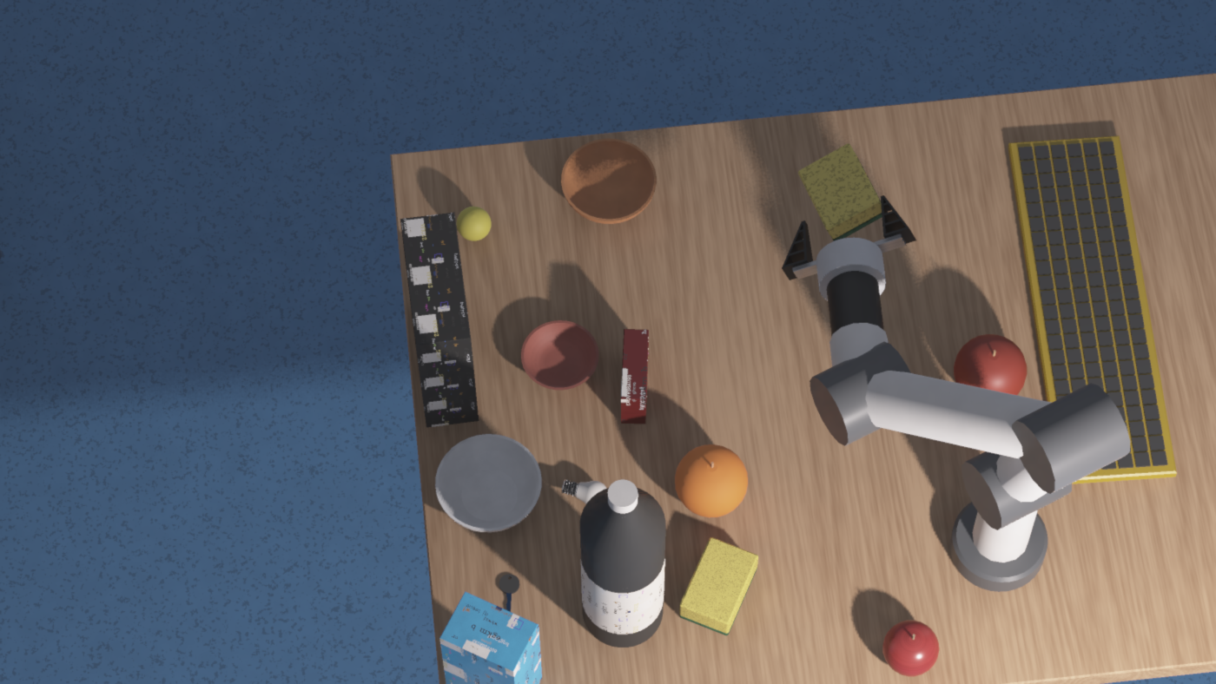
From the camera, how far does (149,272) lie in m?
4.57

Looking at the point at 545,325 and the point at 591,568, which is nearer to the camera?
the point at 591,568

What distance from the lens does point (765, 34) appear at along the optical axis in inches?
187.00

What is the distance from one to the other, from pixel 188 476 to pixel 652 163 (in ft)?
3.69

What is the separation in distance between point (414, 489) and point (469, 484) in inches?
38.53

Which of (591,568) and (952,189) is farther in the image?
(952,189)

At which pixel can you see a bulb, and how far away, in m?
(582, 489), 3.413 m

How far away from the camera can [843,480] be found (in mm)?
3444

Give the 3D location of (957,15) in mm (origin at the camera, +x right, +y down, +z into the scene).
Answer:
(536, -502, 4764)

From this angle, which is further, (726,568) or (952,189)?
(952,189)

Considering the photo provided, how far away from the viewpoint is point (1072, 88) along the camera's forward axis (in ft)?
12.04

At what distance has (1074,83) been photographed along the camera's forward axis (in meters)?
4.71

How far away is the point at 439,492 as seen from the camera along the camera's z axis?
339.7 cm

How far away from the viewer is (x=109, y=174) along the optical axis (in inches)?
182.79

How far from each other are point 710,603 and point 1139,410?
0.54 m

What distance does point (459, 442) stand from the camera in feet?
11.23

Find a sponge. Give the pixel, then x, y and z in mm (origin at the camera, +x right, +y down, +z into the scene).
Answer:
(718, 586), at (119, 264, 3349)

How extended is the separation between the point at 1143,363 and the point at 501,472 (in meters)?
0.73

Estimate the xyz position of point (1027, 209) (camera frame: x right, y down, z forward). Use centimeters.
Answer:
(48.4, -15.3, 357.8)
